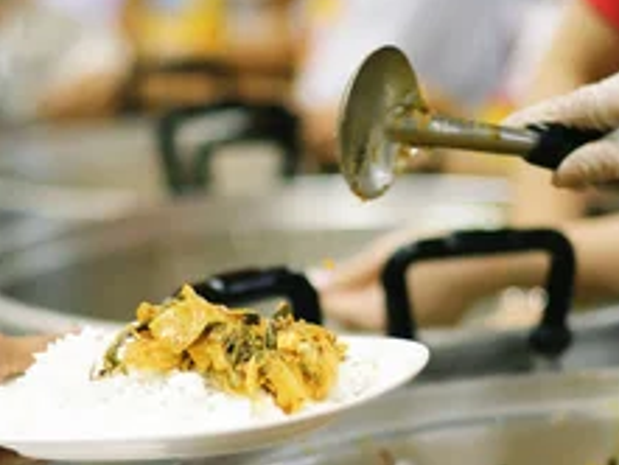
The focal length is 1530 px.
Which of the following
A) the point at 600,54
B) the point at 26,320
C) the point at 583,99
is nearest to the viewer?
the point at 583,99

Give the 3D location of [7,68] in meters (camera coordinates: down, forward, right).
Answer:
(-0.45, 4.17, -0.82)

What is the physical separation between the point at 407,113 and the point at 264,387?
27 cm

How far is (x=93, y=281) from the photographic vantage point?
1.89 meters

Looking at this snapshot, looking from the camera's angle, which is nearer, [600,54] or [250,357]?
[250,357]

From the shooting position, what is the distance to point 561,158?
113 centimetres

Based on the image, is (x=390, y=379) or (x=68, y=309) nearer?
(x=390, y=379)

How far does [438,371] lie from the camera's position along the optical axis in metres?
1.33

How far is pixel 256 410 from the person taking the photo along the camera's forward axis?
36.6 inches

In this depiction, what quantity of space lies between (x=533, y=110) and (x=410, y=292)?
33cm

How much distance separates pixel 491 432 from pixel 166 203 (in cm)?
87

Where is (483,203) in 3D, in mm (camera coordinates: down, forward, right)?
(-38, 2054, 228)

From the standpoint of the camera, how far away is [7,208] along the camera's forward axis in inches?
83.9

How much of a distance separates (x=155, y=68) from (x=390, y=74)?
1879 mm

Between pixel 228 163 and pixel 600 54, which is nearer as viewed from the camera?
pixel 600 54

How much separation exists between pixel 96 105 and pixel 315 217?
130cm

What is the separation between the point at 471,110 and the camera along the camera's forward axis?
2914mm

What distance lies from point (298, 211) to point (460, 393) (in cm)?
88

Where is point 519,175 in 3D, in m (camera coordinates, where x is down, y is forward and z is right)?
(-0.07, 1.90, 0.26)

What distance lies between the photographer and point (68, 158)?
2626 mm

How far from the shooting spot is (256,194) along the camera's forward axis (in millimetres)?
2024

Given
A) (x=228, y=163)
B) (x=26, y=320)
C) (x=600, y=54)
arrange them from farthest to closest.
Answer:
(x=228, y=163)
(x=600, y=54)
(x=26, y=320)

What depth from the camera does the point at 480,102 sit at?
3.04 meters
